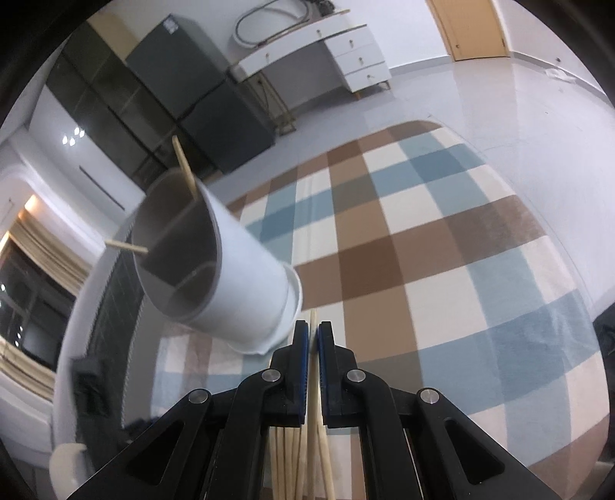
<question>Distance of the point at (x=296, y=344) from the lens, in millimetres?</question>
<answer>about 99 mm</answer>
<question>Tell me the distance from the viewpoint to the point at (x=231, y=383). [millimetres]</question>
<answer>about 240 mm</answer>
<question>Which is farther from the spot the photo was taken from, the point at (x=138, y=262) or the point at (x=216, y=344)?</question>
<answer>the point at (x=216, y=344)</answer>
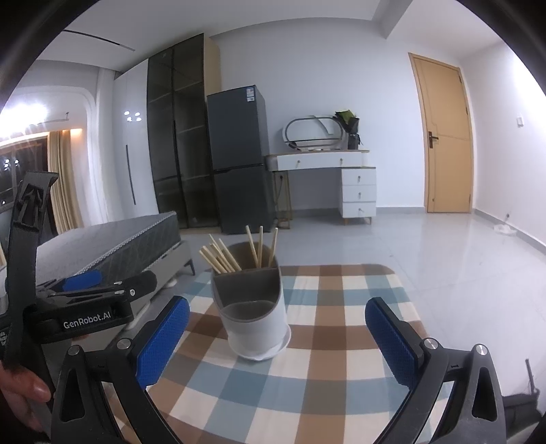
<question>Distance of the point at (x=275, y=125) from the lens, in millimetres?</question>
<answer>about 2105 mm</answer>
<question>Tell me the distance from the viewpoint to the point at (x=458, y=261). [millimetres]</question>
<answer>about 1084 mm</answer>
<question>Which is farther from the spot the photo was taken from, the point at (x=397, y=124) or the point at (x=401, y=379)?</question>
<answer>the point at (x=397, y=124)</answer>
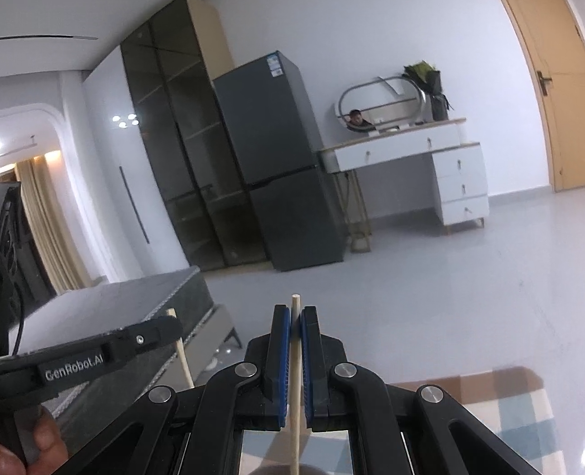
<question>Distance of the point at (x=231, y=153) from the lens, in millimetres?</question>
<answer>about 1819 mm</answer>
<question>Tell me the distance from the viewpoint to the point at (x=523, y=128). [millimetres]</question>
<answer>about 1519 mm</answer>
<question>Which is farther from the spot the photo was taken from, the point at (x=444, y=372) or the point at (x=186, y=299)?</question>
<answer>the point at (x=186, y=299)</answer>
